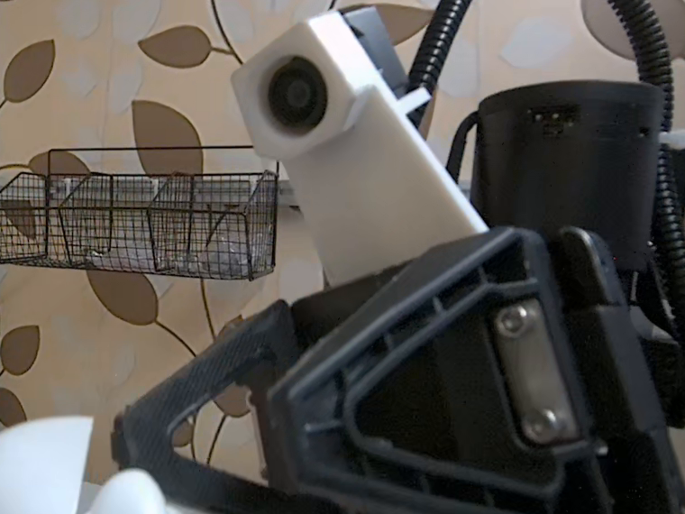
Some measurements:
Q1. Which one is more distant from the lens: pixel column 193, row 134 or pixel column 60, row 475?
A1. Probably pixel column 193, row 134.

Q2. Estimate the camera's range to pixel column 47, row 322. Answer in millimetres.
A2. Looks like 876 millimetres.

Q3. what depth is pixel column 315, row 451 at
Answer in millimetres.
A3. About 106 millimetres from the camera.

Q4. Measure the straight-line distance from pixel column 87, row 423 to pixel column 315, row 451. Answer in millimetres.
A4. About 39 millimetres apart.

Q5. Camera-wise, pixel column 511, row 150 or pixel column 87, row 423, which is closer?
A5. Pixel column 87, row 423 is nearer the lens.

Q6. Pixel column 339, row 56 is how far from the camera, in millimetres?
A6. It's about 182 millimetres away.

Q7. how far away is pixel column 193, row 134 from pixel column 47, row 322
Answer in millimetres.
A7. Around 366 millimetres.

